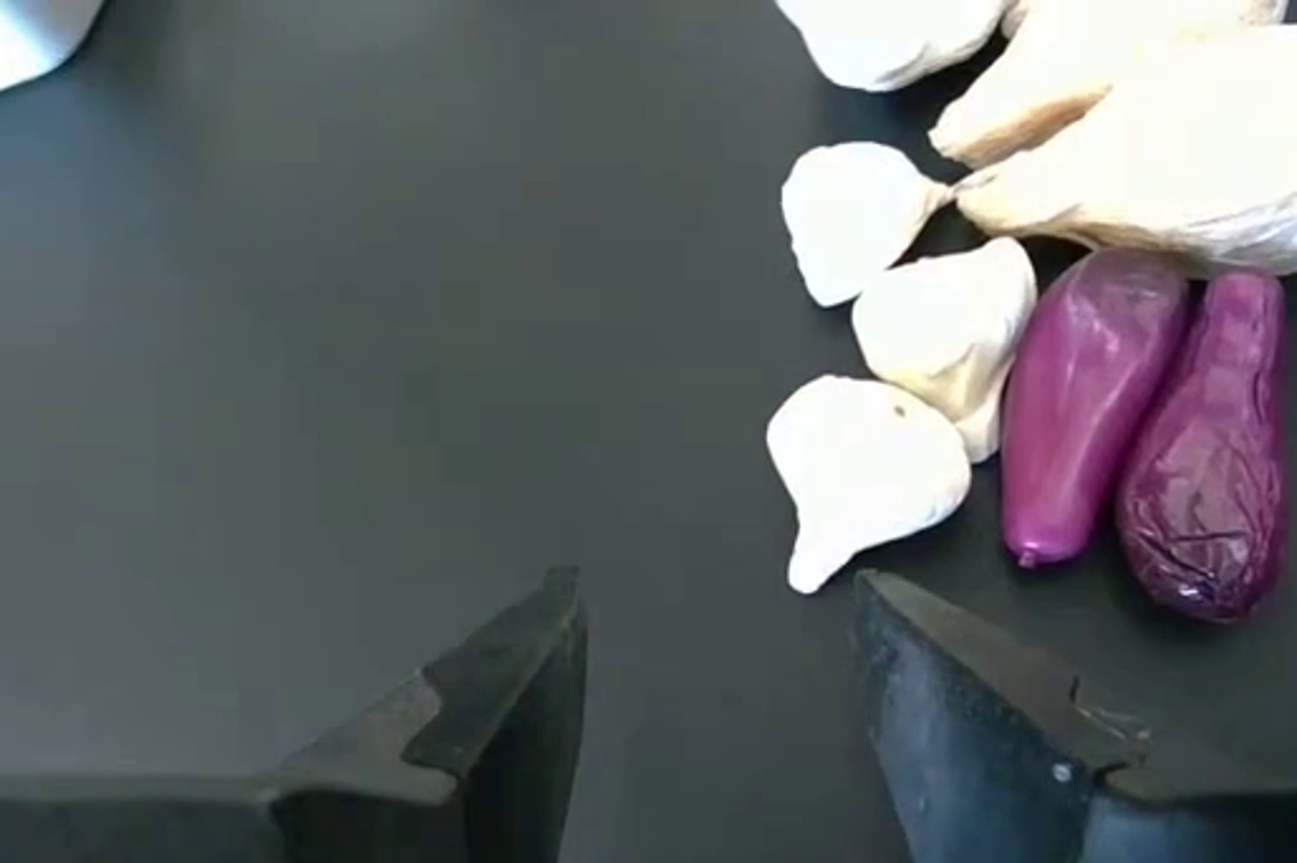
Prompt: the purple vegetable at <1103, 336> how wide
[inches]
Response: 0.8

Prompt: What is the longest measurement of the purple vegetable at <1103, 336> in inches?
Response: 2.1

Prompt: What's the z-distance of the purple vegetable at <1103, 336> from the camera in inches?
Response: 5.2

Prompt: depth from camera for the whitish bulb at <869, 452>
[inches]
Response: 5.5

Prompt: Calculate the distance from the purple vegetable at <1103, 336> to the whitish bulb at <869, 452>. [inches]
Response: 1.6

